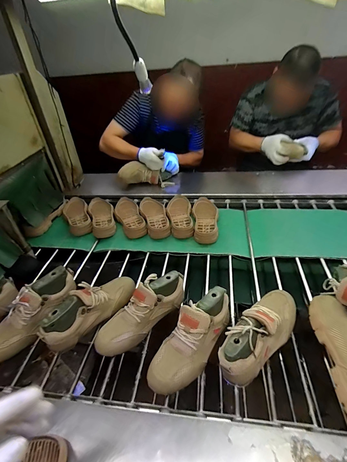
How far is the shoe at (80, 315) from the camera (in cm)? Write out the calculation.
Opposite edges: (47, 347), (129, 277)
True span across the view ≈ 27.7 cm
Span in pixels = √((129 - 47)² + (347 - 277)²) = 108 px
Focal length ≈ 250 px
Distance from the camera = focal length · true span / span in pixels = 250 · 27.7 / 108 = 64.1 cm
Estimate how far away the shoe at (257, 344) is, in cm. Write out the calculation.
Opposite edges: (292, 296), (222, 376)
True span across the view ≈ 23.6 cm
Span in pixels = √((292 - 222)² + (376 - 296)²) = 106 px
Distance from the camera = focal length · true span / span in pixels = 250 · 23.6 / 106 = 55.7 cm
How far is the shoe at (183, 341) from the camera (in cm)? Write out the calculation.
Opposite edges: (220, 287), (161, 394)
True span across the view ≈ 27.3 cm
Span in pixels = √((220 - 161)² + (394 - 287)²) = 122 px
Distance from the camera = focal length · true span / span in pixels = 250 · 27.3 / 122 = 55.9 cm
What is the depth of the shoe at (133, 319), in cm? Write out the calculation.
Opposite edges: (96, 352), (181, 274)
True span across the view ≈ 28.6 cm
Span in pixels = √((181 - 96)² + (352 - 274)²) = 115 px
Distance from the camera = focal length · true span / span in pixels = 250 · 28.6 / 115 = 62.2 cm
